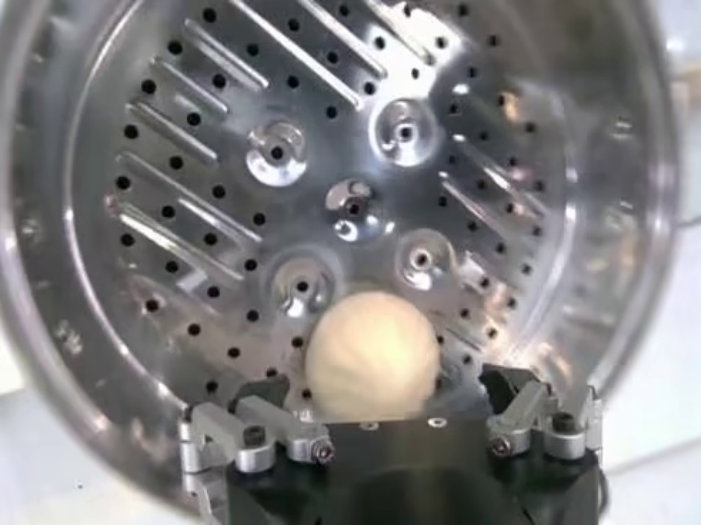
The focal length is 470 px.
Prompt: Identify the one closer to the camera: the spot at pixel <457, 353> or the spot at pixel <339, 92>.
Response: The spot at pixel <339, 92> is the nearer one.

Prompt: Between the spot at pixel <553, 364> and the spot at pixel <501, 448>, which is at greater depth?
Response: The spot at pixel <553, 364> is more distant.

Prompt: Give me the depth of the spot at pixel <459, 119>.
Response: The spot at pixel <459, 119> sits about 26.9 centimeters away.

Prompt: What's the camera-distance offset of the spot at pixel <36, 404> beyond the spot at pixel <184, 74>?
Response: That's about 14.9 centimeters.

